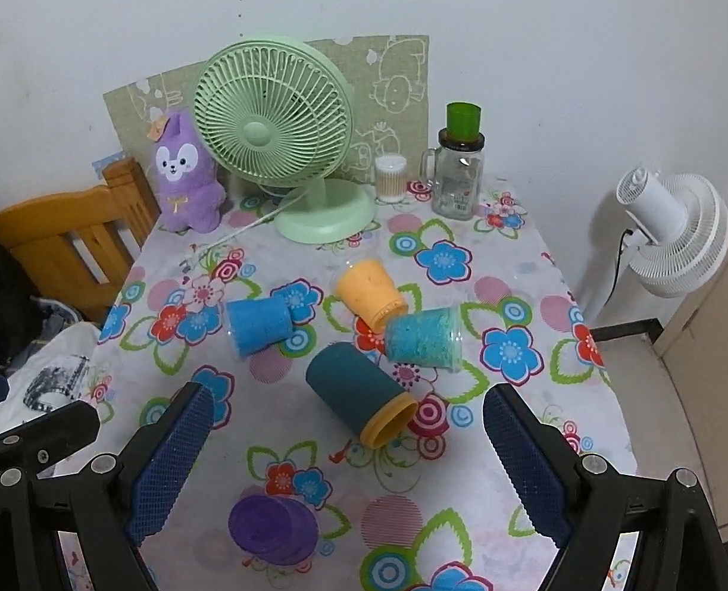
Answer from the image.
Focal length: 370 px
Along the viewing direction, how far away is the orange cup near <372, 292> in centimeters? Round it. Leave out the unit. Answer: 42
Please compute the straight-line distance between the orange cup near <372, 292> and the purple cup near <272, 529>. Use centimeters. Round it. Leave out the unit. Answer: 27
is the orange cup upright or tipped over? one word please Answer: tipped
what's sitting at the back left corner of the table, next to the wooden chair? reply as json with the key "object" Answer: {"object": "purple plush toy"}
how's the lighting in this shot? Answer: fairly even, slightly dim indoor light
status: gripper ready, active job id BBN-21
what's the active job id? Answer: the active job id is BBN-21.
Is the speckled teal cup near <425, 335> at less than 60 centimetres from the camera? Answer: Yes.
